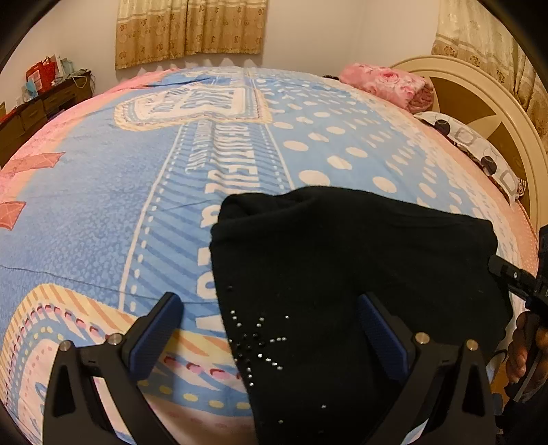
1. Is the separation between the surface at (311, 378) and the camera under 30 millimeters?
no
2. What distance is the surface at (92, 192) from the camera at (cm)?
15.4 centimeters
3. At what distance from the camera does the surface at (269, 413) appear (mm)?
65 millimeters
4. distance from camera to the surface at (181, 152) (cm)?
20.6 centimeters
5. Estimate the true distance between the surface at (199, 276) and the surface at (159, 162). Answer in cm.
14.5 centimeters
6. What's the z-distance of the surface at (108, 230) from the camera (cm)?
13.1 centimeters
